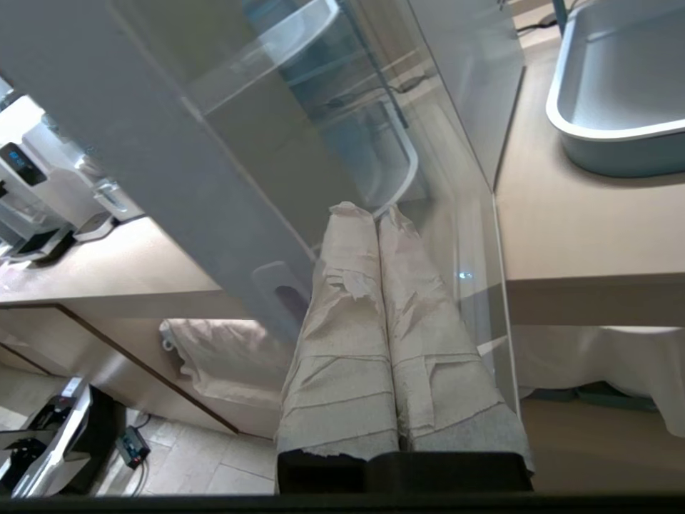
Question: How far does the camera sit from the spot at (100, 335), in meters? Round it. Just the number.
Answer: 1.4

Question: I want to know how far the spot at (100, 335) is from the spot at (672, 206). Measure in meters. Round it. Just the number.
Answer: 1.4

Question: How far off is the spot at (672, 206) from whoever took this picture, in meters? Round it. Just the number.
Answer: 0.5

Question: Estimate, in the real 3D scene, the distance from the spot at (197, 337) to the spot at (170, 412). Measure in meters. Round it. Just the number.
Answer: 0.7

